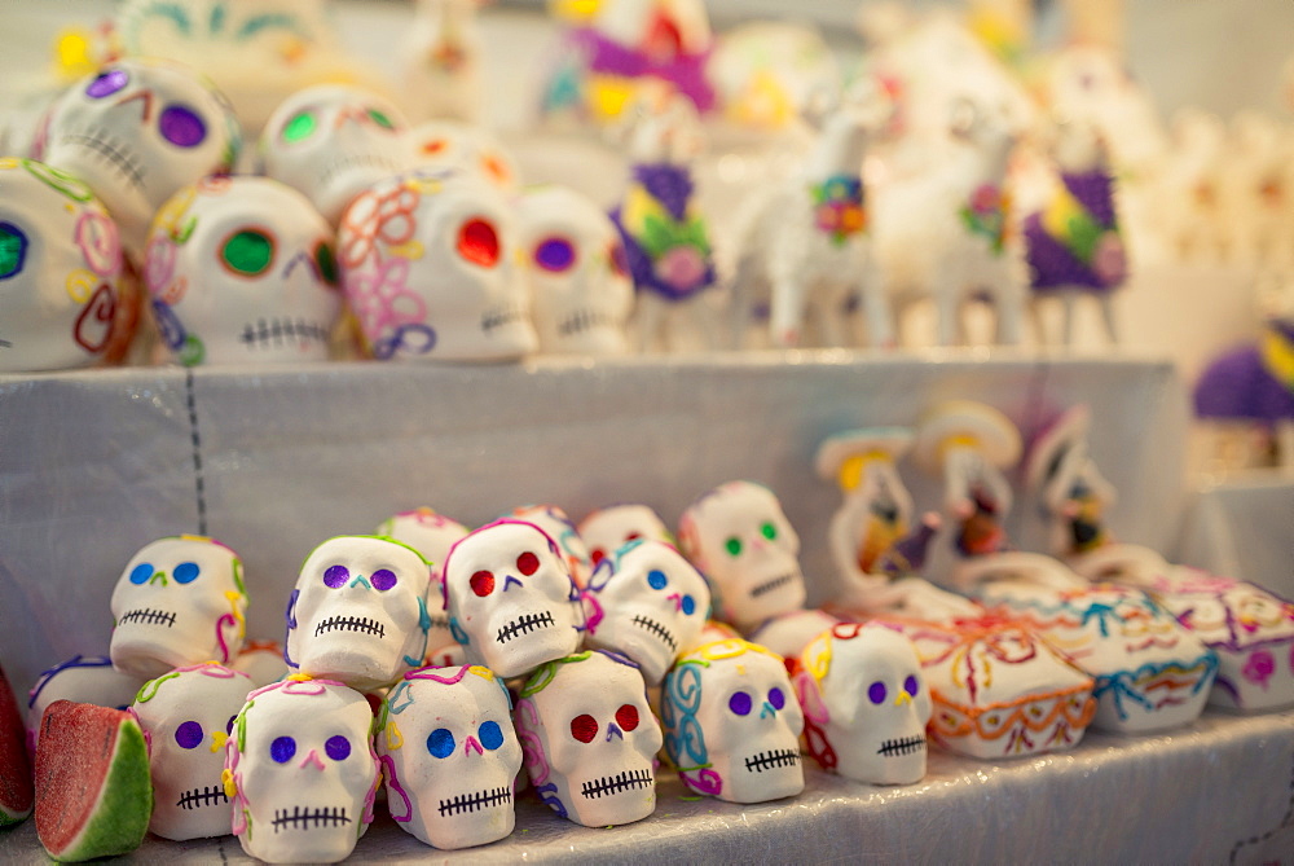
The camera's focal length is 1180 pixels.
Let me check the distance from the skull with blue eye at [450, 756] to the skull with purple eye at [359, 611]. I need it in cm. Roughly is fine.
5 cm
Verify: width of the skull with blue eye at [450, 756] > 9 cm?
Nope
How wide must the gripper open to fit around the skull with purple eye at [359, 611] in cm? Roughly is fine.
4 cm
